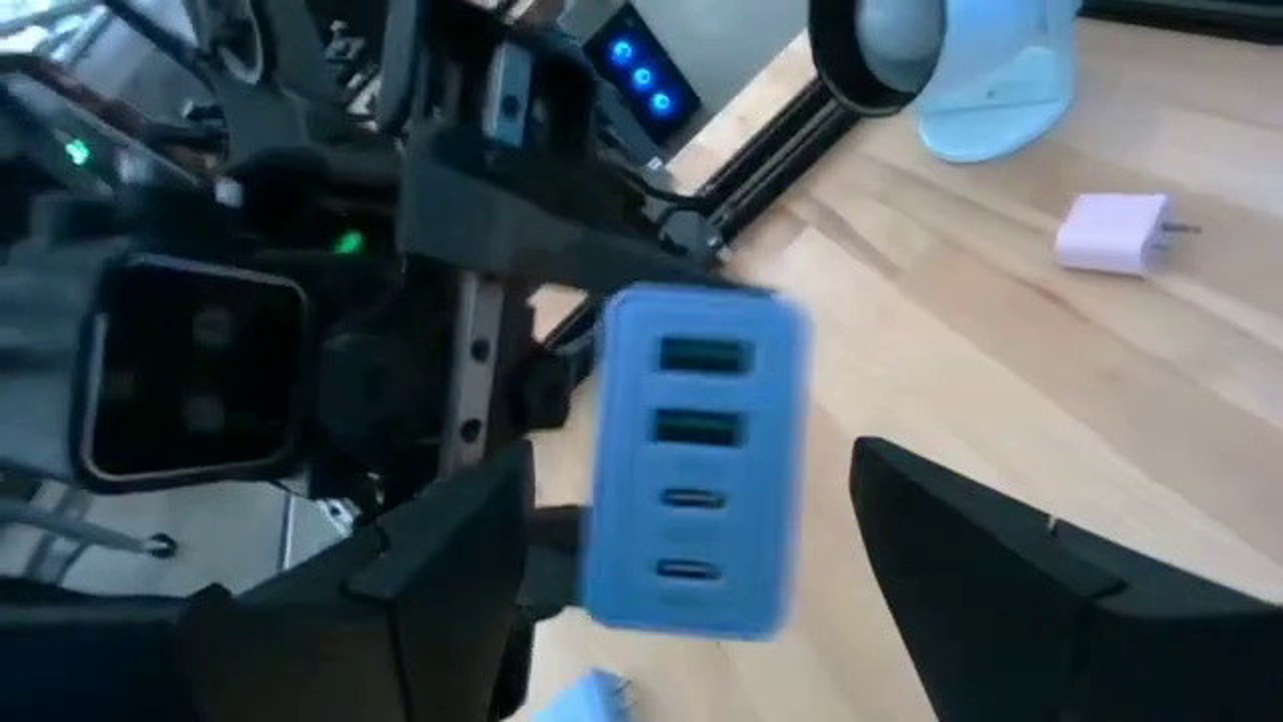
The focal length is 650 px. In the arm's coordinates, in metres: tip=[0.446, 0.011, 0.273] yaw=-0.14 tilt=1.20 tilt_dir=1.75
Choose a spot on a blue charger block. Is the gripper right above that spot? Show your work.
Blue charger block: at (706, 349)
Going straight down, the gripper lands: below the image
Gap right in the image ≈ 0.017 m
Gap up in the image ≈ 0.001 m
Image right, in the arm's axes = (cos(yaw), sin(yaw)) = (cos(-0.14), sin(-0.14)) = (0.990, -0.140)
Image up, in the arm's axes = (-sin(yaw), cos(yaw)) = (0.140, 0.990)
Move = gap right × image right + gap up × image up = 0.017 × (0.990, -0.140) + 0.001 × (0.140, 0.990) = (0.017, -0.001) m
Goal = tip + move = (0.446, 0.011) + (0.017, -0.001) = (0.463, 0.010) m
Length of the move = √(0.017² + (-0.001)²) = 0.017 m
Lined up (within 0.02 m)? 0.017 < 0.02, so yes
